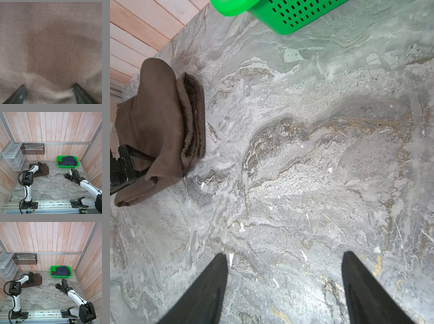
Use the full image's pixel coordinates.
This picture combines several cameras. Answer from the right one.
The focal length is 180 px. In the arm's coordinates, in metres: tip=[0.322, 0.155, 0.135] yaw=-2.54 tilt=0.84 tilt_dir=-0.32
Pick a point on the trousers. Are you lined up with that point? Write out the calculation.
Trousers: at (156, 112)
Going straight down, the gripper lands at: (344, 226)
Gap right in the picture ≈ -0.336 m
Gap up in the picture ≈ 0.180 m
Picture right, in the arm's axes = (cos(yaw), sin(yaw)) = (cos(-2.54), sin(-2.54)) = (-0.824, -0.566)
Picture up, in the arm's axes = (-sin(yaw), cos(yaw)) = (0.566, -0.824)
Move = gap right × picture right + gap up × picture up = -0.336 × (-0.824, -0.566) + 0.180 × (0.566, -0.824) = (0.379, 0.042) m
Goal = tip + move = (0.322, 0.155) + (0.379, 0.042) = (0.701, 0.197) m
Distance to move = √(0.379² + 0.042²) = 0.381 m
Lined up (within 0.02 m)? 0.381 ≥ 0.02, so no
